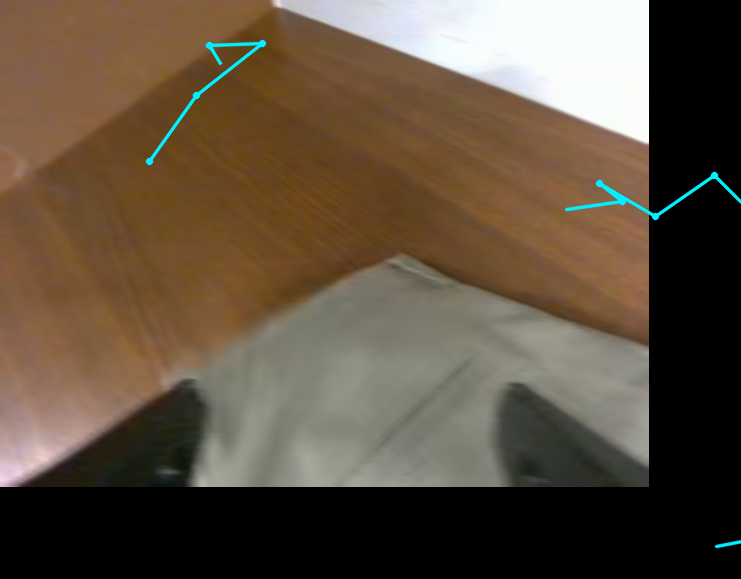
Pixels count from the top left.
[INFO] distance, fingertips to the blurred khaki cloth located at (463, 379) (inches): 9.0
